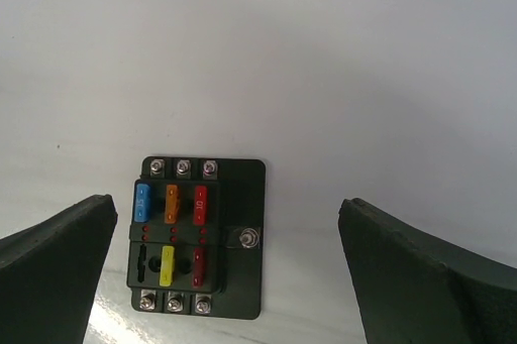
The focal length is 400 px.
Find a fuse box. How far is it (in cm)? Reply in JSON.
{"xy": [198, 208], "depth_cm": 19.4}
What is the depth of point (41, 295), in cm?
9.4
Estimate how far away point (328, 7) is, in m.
0.23
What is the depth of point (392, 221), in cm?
11.5
